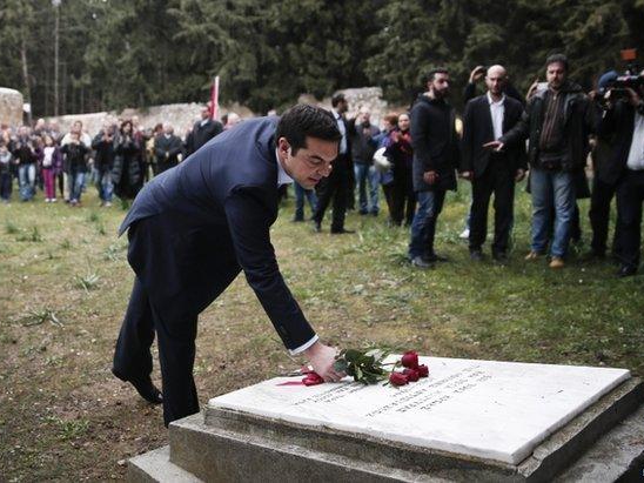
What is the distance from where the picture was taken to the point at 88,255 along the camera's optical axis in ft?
31.7

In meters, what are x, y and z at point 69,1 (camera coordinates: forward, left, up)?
(45.06, 15.76, 14.99)

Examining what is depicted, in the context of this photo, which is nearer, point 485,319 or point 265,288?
point 265,288

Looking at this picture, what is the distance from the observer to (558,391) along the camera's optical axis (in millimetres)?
2905

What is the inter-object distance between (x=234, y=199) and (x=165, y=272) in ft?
2.37

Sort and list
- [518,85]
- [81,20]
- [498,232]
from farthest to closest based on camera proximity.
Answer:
[81,20], [518,85], [498,232]

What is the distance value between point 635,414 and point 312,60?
87.7 feet

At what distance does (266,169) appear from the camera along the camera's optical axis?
3.04 m

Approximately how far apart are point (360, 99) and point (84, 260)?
57.4 feet

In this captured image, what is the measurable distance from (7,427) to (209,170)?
2.29 m

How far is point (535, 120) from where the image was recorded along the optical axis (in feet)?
24.5

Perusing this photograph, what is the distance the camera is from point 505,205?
7.79m

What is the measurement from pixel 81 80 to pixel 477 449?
135 ft

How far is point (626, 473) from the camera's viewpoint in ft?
8.23

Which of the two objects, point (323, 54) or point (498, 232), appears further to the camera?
point (323, 54)

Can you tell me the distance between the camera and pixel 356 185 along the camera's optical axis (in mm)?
14806

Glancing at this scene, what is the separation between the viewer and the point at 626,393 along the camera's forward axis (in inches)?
118

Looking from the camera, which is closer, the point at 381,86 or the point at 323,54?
the point at 381,86

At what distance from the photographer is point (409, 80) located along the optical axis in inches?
853

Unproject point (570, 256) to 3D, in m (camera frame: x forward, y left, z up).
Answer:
(7.71, -2.68, -0.16)

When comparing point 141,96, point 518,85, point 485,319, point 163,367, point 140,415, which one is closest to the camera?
point 163,367

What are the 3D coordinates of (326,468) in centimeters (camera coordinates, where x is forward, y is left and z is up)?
(263, -2, -83)

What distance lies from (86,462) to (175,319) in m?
1.04
